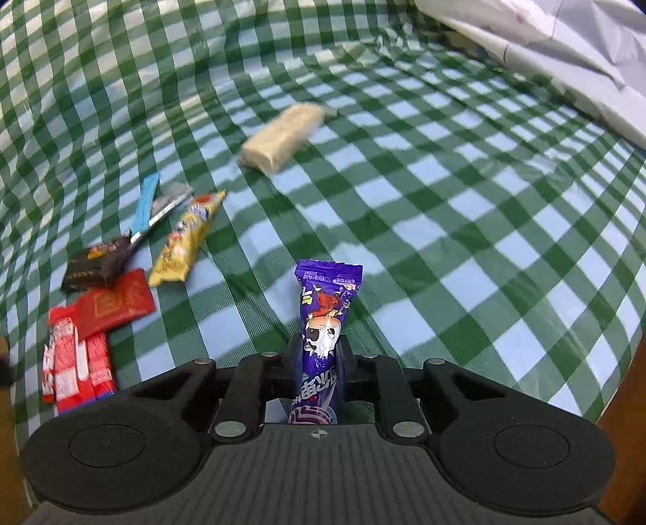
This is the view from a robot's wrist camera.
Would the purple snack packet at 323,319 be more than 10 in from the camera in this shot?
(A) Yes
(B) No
B
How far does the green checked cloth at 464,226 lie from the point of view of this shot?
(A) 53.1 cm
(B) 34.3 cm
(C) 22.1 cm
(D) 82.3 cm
C
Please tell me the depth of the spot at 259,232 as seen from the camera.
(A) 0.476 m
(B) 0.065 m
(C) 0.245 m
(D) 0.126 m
C
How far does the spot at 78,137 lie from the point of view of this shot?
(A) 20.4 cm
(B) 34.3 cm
B
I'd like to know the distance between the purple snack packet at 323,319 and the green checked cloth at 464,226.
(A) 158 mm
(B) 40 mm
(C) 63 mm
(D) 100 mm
A
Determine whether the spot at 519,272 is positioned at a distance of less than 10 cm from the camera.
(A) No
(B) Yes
A
